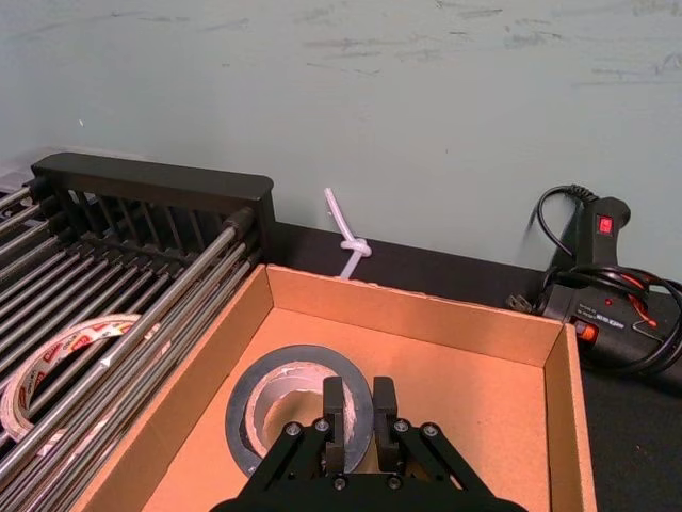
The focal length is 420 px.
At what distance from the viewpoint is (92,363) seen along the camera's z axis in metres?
0.275

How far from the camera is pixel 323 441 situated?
152 millimetres

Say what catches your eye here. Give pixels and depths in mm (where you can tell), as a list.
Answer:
- silver tape [276, 396]
- brown box [426, 320]: 268 mm

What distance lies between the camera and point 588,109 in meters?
0.264

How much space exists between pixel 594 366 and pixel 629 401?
0.025 metres

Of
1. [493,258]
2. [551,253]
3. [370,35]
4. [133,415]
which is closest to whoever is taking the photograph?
[133,415]

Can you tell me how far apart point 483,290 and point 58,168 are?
13.60 inches

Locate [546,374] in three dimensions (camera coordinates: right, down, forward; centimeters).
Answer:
(12.1, 6.7, 24.9)

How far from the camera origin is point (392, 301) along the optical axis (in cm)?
26.9

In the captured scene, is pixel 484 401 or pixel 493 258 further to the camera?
pixel 493 258

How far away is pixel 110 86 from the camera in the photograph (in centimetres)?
40.6

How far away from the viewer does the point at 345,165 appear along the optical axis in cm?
35.5

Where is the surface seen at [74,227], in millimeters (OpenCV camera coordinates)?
(-237, -30, 366)

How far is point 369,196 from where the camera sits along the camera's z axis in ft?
1.195

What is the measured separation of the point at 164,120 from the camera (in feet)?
1.324

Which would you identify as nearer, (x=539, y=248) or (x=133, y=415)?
(x=133, y=415)

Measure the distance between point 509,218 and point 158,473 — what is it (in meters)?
0.290

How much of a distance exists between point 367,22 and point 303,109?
84mm
